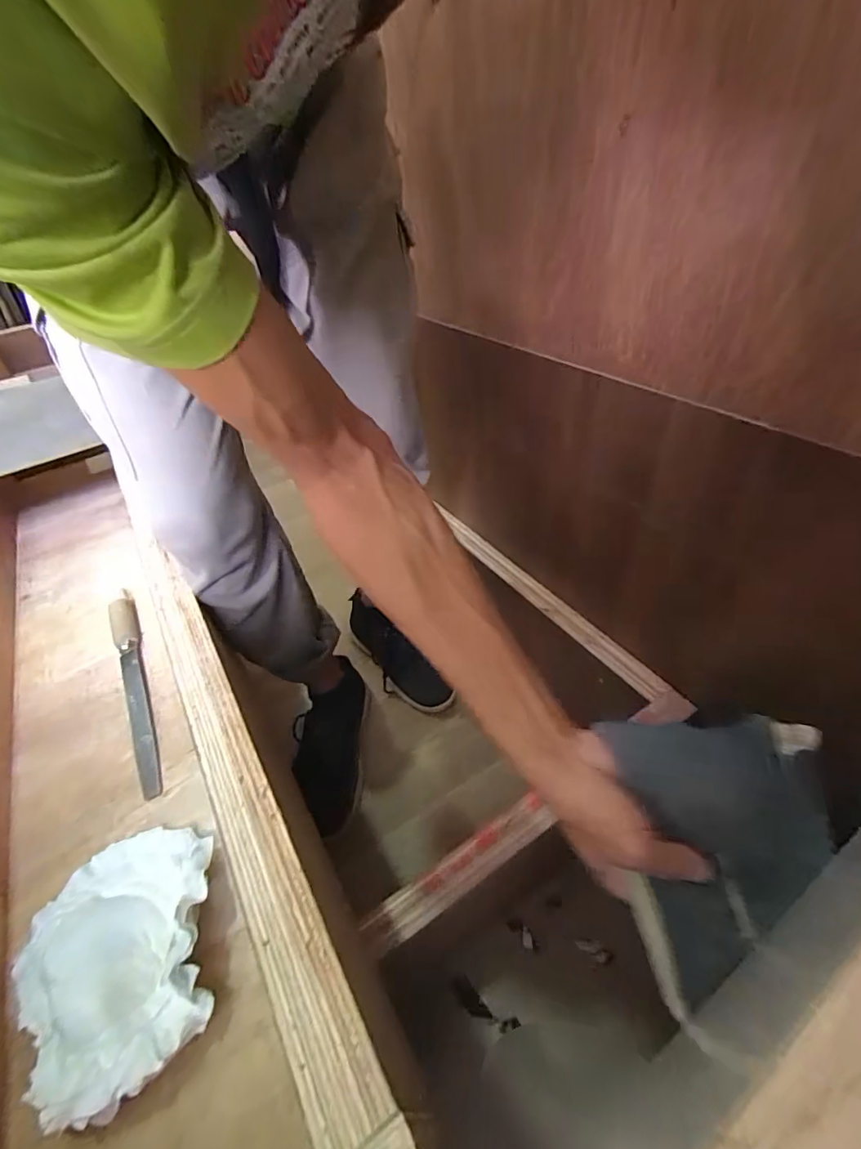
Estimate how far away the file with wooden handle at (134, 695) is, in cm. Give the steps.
Endpoints: (120, 596), (155, 797)
Physical span ≈ 23.5 cm
Span in the image = √((155 - 120)² + (797 - 596)²) = 204 px
Focal length ≈ 490 px
Depth = focal length · physical span / span in the image = 490 · 23.5 / 204 = 56.4 cm
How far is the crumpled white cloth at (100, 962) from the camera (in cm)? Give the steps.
Endpoints: (110, 844), (112, 1120)
Physical span ≈ 20.4 cm
Span in the image = √((112 - 110)² + (1120 - 844)²) = 276 px
Depth = focal length · physical span / span in the image = 490 · 20.4 / 276 = 36.2 cm
